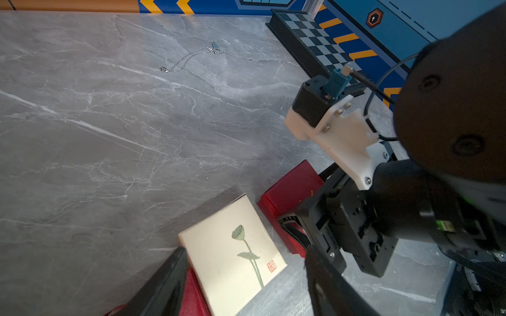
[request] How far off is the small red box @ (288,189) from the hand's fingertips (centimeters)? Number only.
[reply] 15.3
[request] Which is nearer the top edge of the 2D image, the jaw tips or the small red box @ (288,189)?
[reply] the small red box @ (288,189)
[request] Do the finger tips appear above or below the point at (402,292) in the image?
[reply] above
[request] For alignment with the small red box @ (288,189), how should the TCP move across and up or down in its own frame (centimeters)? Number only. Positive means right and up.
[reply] (5.5, -5.8)
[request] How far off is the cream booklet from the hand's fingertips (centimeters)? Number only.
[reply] 10.5
